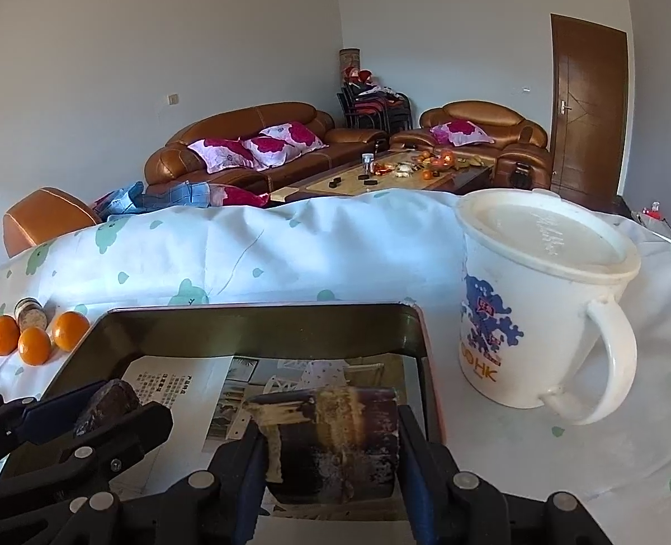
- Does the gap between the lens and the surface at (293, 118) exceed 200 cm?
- yes
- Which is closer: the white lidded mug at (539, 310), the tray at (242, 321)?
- the white lidded mug
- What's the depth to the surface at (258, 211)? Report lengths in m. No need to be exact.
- 0.29 m
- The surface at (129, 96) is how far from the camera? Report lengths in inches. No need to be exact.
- 81 in
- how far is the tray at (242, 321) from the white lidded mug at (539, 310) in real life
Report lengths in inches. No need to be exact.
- 6 in
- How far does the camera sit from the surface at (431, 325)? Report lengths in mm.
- 223 mm
